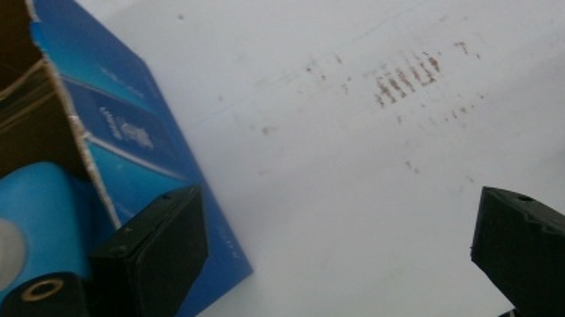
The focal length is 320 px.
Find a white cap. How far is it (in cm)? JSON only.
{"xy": [8, 237], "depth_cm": 13.4}
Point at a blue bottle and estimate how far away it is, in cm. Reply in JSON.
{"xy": [51, 223], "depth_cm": 15.1}
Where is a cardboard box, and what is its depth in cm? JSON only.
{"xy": [82, 116], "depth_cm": 16.7}
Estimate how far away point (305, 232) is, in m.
0.313
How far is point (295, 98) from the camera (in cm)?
32.5
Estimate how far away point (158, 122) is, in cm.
27.3
